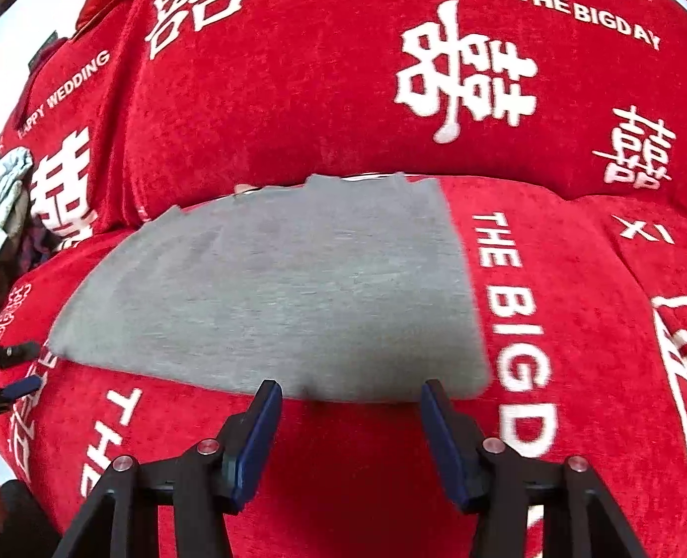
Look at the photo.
> Find a grey garment. Give the pixel, then the depth in inches. If it isn't there, say 'can't see it'.
column 277, row 289, 8.7 inches
